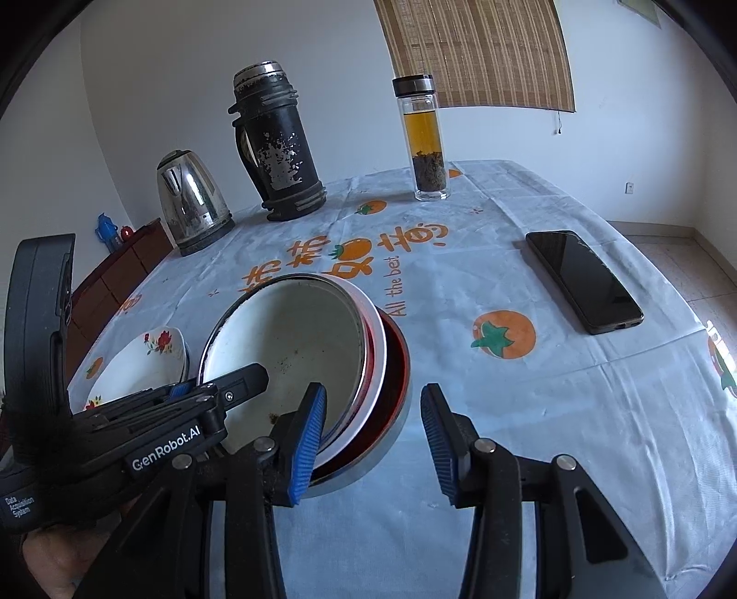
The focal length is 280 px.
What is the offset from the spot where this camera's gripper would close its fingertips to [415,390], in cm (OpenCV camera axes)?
(2.9, 1.4, 6.0)

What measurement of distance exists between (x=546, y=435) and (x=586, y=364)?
70 millimetres

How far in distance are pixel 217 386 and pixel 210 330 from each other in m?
0.201

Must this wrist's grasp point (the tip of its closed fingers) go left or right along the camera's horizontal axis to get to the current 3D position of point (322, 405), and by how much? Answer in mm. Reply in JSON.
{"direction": "left", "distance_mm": 21}

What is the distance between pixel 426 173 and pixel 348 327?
372mm

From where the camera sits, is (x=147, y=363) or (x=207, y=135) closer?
(x=147, y=363)

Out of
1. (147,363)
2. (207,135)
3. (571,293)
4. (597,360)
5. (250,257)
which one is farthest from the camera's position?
(207,135)

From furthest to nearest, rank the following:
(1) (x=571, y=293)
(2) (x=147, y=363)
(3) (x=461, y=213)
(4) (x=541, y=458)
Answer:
(3) (x=461, y=213)
(2) (x=147, y=363)
(1) (x=571, y=293)
(4) (x=541, y=458)

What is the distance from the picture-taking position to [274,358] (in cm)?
18.3

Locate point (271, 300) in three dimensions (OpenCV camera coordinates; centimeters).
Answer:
(-6.3, -1.1, 17.3)

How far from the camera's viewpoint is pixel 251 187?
172.9 centimetres

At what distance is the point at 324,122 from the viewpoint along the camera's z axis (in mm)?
1425

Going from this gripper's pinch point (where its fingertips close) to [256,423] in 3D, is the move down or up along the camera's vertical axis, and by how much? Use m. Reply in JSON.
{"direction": "down", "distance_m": 0.031}

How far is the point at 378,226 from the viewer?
0.398 metres

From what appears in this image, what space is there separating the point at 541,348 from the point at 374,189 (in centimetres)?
47.7

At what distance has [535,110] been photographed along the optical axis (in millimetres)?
1200

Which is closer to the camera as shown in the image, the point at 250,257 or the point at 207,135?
the point at 250,257

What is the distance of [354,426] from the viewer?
10.8 centimetres

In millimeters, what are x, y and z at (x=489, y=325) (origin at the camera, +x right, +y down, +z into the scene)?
(96, 7, 217)

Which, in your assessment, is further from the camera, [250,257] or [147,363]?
[250,257]

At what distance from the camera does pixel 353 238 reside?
1.255 feet

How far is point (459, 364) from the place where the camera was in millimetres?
196

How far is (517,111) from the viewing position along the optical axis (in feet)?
4.052

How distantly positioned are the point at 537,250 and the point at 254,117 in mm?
496

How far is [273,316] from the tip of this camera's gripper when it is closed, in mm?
89

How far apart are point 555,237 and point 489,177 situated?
11.78 inches

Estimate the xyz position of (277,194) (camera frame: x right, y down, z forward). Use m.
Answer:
(-0.182, -0.237, 0.491)
